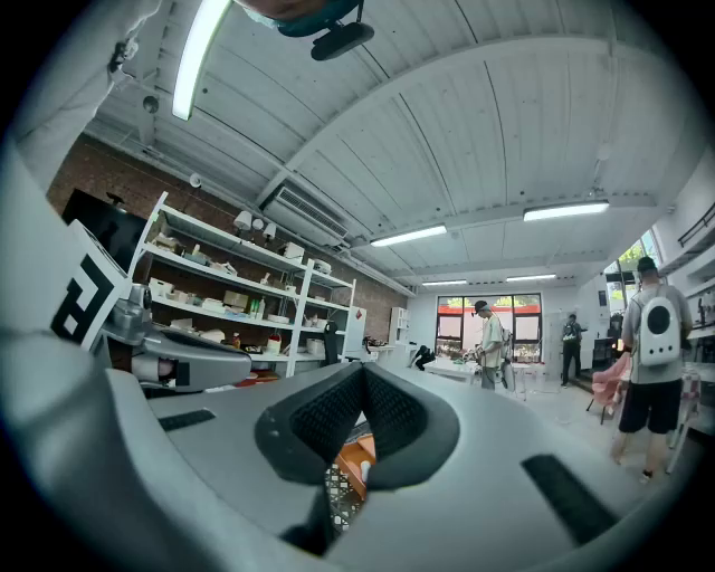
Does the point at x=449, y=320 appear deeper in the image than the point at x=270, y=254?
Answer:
yes
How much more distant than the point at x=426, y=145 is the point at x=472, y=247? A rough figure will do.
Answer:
approx. 5 feet
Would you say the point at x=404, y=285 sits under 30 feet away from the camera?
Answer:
yes
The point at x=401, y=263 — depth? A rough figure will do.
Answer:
approx. 14 feet
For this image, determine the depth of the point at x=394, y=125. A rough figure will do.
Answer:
approx. 4 feet
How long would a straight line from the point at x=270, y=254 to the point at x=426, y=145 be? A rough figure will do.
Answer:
approx. 7 feet
